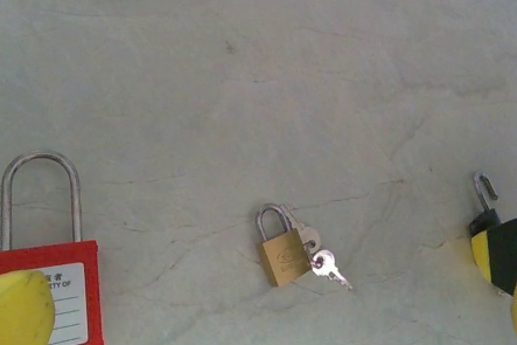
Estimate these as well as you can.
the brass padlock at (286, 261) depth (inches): 9.7
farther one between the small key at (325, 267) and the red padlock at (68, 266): small key
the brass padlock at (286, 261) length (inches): 1.7
